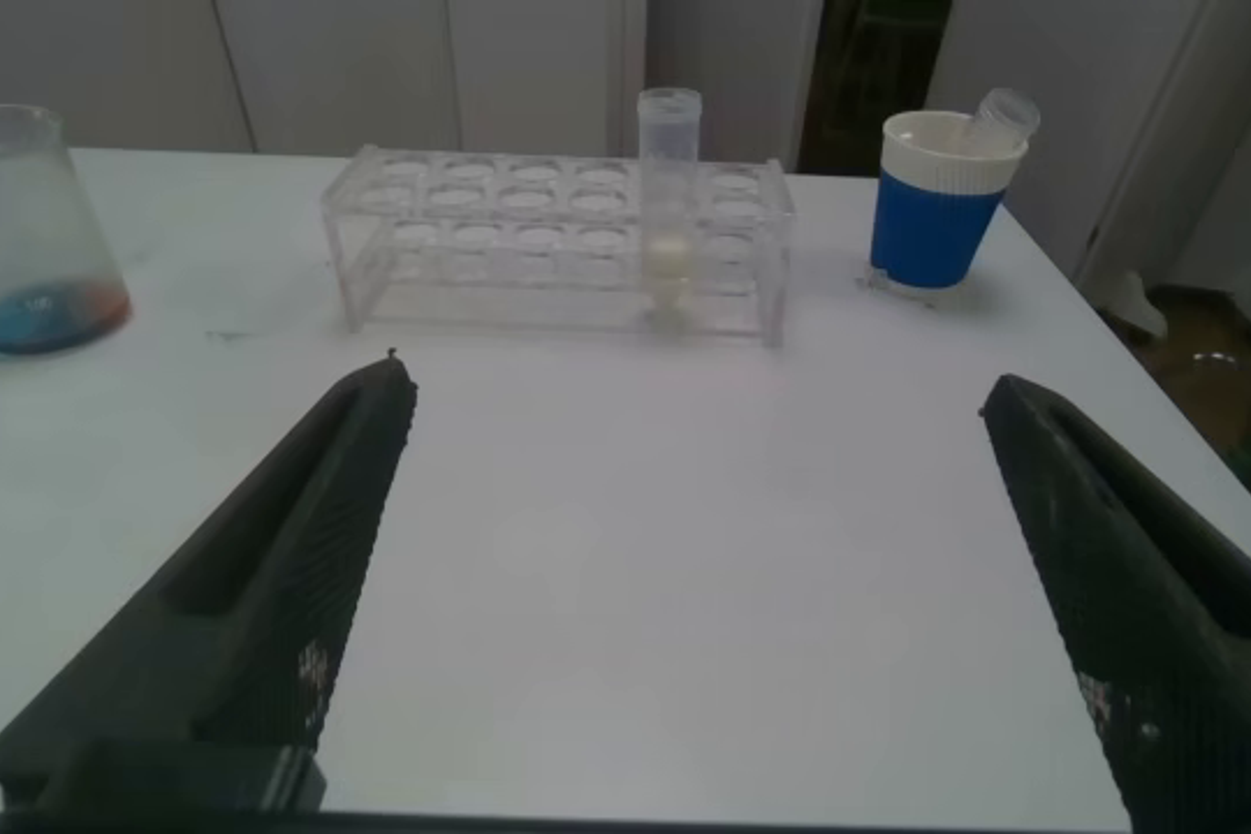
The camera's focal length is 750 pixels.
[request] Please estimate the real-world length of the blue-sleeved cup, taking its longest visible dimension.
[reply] Based on the photo, the length of the blue-sleeved cup is estimated at 4.0 in.
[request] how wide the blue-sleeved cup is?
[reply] To fit around the blue-sleeved cup, the fingers should spread 2.5 in.
